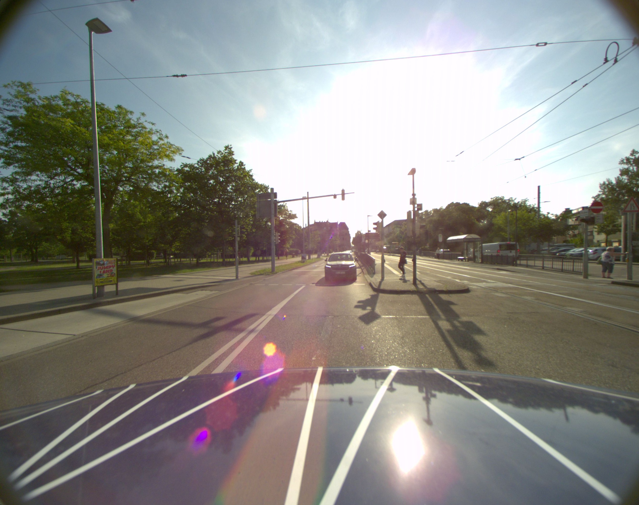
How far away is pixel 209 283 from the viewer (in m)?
12.0

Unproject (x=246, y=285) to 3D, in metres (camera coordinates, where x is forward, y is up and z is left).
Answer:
(11.83, -1.59, 3.92)

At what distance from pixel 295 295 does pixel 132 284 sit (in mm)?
9191

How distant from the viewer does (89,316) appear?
608cm

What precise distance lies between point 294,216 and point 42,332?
1268 inches

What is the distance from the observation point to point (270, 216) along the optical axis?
17.2 meters

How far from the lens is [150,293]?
8752 mm

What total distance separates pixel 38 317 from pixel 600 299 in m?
15.8

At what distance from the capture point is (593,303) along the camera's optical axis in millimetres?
6456

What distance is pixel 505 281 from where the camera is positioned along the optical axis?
1122cm

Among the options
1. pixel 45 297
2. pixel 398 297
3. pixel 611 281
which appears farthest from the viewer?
pixel 611 281

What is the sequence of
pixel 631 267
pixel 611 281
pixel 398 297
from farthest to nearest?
pixel 631 267 → pixel 611 281 → pixel 398 297

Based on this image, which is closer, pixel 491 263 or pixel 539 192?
pixel 491 263

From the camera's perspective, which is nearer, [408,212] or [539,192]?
[408,212]

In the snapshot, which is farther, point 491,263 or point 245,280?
point 491,263

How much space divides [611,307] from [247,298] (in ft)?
35.4

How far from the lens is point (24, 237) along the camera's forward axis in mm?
38386

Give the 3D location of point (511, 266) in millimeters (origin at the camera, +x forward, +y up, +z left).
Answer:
(18470, -937, -15678)

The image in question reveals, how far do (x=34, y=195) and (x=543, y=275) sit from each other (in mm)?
29501

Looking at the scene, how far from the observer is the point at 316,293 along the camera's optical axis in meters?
9.18

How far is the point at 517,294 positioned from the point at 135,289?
49.9ft

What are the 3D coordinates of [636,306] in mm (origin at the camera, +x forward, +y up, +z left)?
(6154, -1401, -8664)

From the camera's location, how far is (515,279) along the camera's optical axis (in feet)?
38.0
